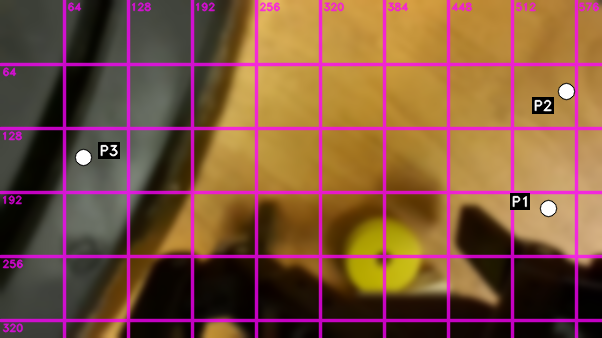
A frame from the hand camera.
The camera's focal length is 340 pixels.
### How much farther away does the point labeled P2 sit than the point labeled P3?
About 5.0 centimeters

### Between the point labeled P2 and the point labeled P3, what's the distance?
About 20.4 centimeters

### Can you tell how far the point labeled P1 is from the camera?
About 17.5 centimeters

